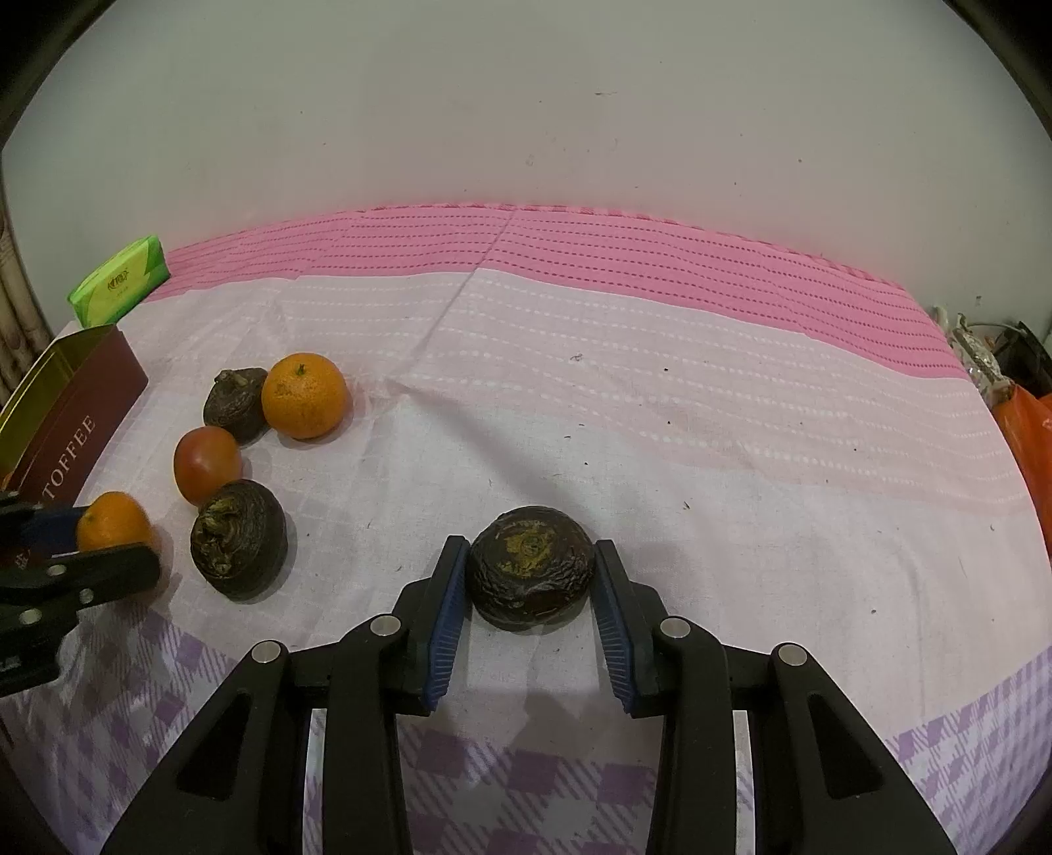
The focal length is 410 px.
the dark wrinkled fruit at <531, 562> physical width: 3.7 centimeters.
the orange fruit at <304, 390> depth value: 14.0 centimeters.
